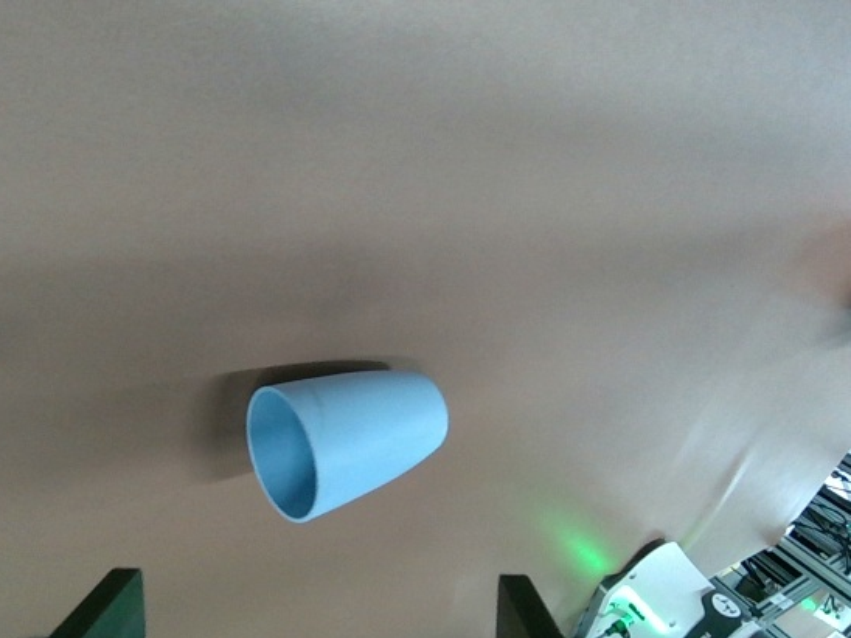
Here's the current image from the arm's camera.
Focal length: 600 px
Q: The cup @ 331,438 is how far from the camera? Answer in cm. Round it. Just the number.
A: 31
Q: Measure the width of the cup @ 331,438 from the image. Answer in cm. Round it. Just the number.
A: 7
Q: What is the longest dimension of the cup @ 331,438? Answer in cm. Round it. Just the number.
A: 12
